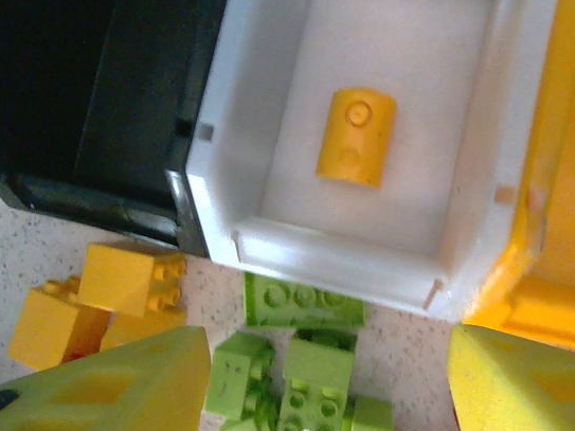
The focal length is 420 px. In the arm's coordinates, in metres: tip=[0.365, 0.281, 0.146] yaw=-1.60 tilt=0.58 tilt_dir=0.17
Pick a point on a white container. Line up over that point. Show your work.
White container: pixel (330, 248)
Where the gripper would land: (354, 292)
Gap right in the picture ≈ -0.010 m
Gap up in the picture ≈ 0.021 m
Picture right, in the arm's axes = (cos(yaw), sin(yaw)) = (cos(-1.60), sin(-1.60)) = (-0.029, -1.000)
Picture up, in the arm's axes = (-sin(yaw), cos(yaw)) = (1.000, -0.029)
Move = gap right × picture right + gap up × picture up = -0.010 × (-0.029, -1.000) + 0.021 × (1.000, -0.029) = (0.021, 0.009) m
Goal = tip + move = (0.365, 0.281) + (0.021, 0.009) = (0.386, 0.290) m
Length of the move = √(0.021² + 0.009²) = 0.023 m
Already lined up (within 0.02 m)? 0.023 ≥ 0.02, so no
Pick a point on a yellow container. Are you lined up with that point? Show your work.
Yellow container: pixel (574, 147)
Where the gripper would land: (354, 292)
Gap right in the picture ≈ 0.113 m
Gap up in the picture ≈ 0.070 m
Picture right, in the arm's axes = (cos(yaw), sin(yaw)) = (cos(-1.60), sin(-1.60)) = (-0.029, -1.000)
Picture up, in the arm's axes = (-sin(yaw), cos(yaw)) = (1.000, -0.029)
Move = gap right × picture right + gap up × picture up = 0.113 × (-0.029, -1.000) + 0.070 × (1.000, -0.029) = (0.067, -0.115) m
Goal = tip + move = (0.365, 0.281) + (0.067, -0.115) = (0.432, 0.166) m
Length of the move = √(0.067² + (-0.115)²) = 0.133 m
Lined up (within 0.02 m)? 0.133 ≥ 0.02, so no
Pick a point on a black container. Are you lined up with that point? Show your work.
Black container: pixel (87, 73)
Where the gripper would land: (354, 292)
Gap right in the picture ≈ -0.157 m
Gap up in the picture ≈ 0.124 m
Picture right, in the arm's axes = (cos(yaw), sin(yaw)) = (cos(-1.60), sin(-1.60)) = (-0.029, -1.000)
Picture up, in the arm's axes = (-sin(yaw), cos(yaw)) = (1.000, -0.029)
Move = gap right × picture right + gap up × picture up = -0.157 × (-0.029, -1.000) + 0.124 × (1.000, -0.029) = (0.129, 0.153) m
Goal = tip + move = (0.365, 0.281) + (0.129, 0.153) = (0.494, 0.434) m
Length of the move = √(0.129² + 0.153²) = 0.200 m
Lined up (within 0.02 m)? 0.200 ≥ 0.02, so no
